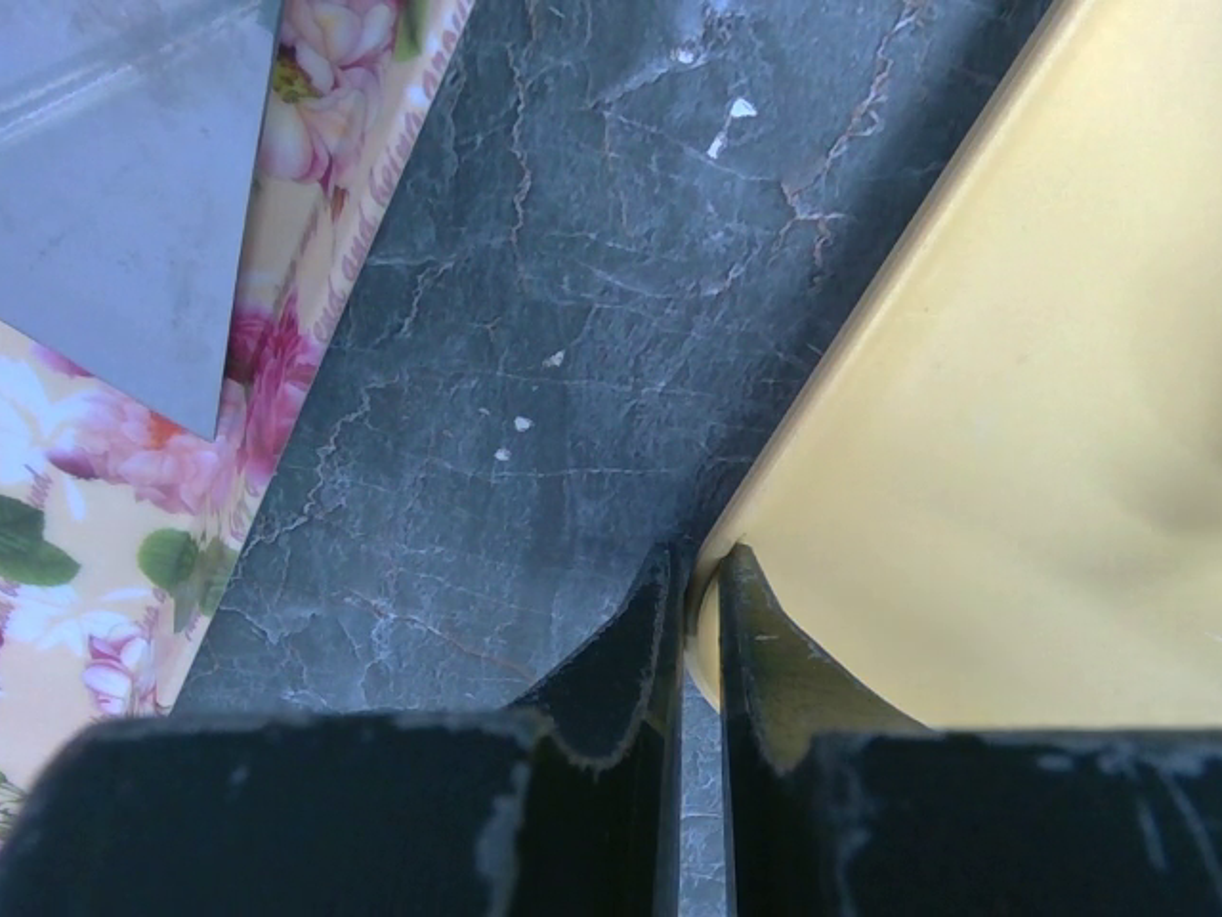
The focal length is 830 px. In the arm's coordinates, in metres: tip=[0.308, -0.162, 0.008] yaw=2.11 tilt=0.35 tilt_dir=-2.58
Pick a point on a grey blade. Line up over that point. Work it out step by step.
Grey blade: at (65, 191)
Going straight down, the gripper lands at: (703, 555)
Error right in the picture: about -0.084 m
Error up in the picture: about 0.069 m
Picture right, in the arm's axes = (cos(yaw), sin(yaw)) = (cos(2.11), sin(2.11)) = (-0.513, 0.858)
Picture up, in the arm's axes = (-sin(yaw), cos(yaw)) = (-0.858, -0.513)
Move = error right * picture right + error up * picture up = -0.084 * (-0.513, 0.858) + 0.069 * (-0.858, -0.513) = (-0.016, -0.107) m
Target = tip + move = (0.308, -0.162) + (-0.016, -0.107) = (0.292, -0.269) m
Length of the move = sqrt((-0.016)^2 + (-0.107)^2) = 0.108 m
Already lined up (within 0.02 m)? 0.108 >= 0.02, so no
